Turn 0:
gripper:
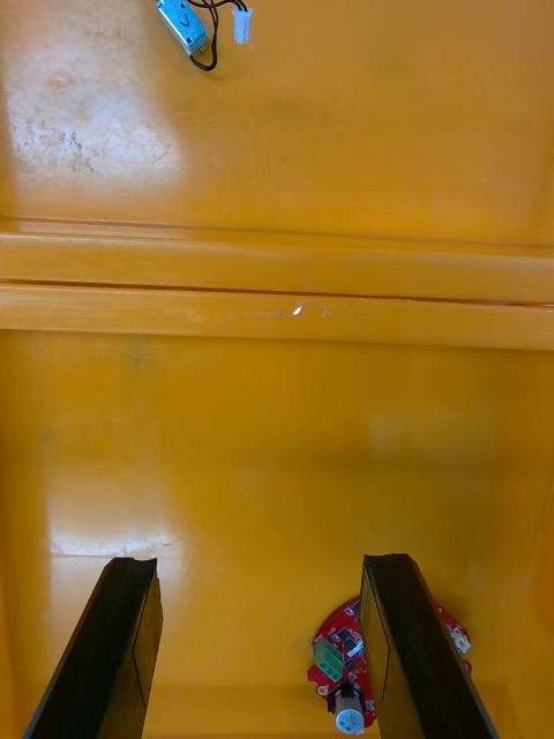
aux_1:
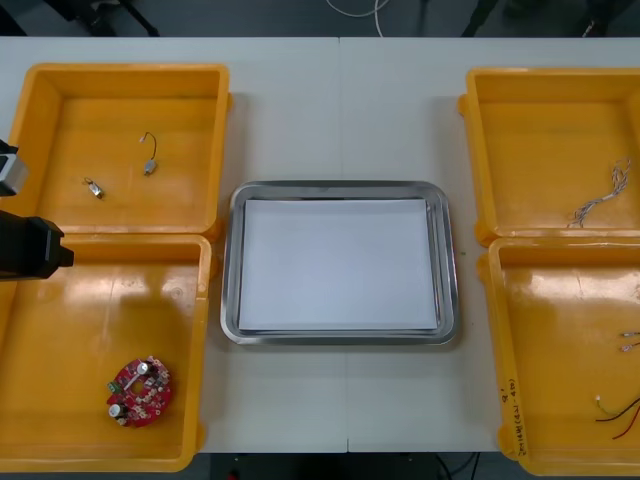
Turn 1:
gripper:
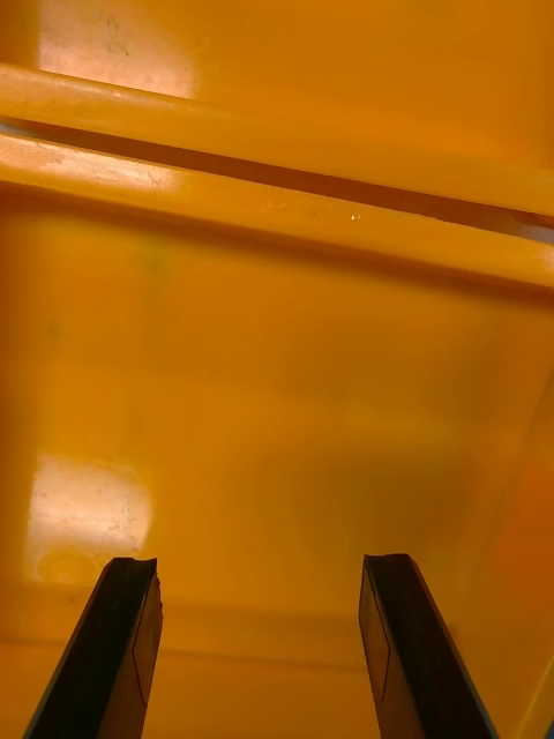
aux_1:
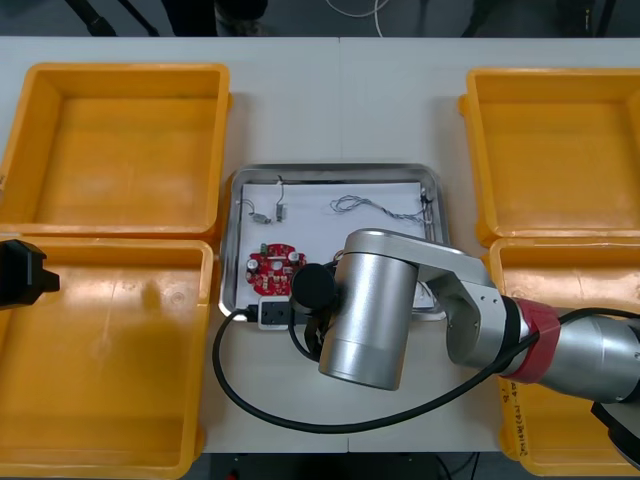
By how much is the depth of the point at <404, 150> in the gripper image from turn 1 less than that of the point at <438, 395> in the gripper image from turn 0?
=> 80 millimeters
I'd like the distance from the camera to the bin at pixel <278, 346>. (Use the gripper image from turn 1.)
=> 241 millimeters
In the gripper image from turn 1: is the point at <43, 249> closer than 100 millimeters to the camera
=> no
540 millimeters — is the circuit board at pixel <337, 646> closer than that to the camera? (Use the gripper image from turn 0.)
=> yes
